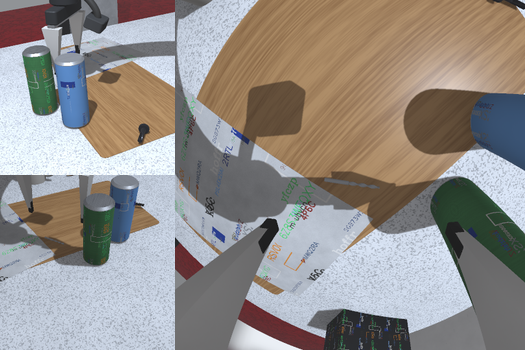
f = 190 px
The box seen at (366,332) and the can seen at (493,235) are eleven inches apart.
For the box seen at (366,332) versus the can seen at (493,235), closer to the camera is the can.
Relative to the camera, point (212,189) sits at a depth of seven inches.
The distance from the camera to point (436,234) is seven inches.
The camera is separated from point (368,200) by seven inches.
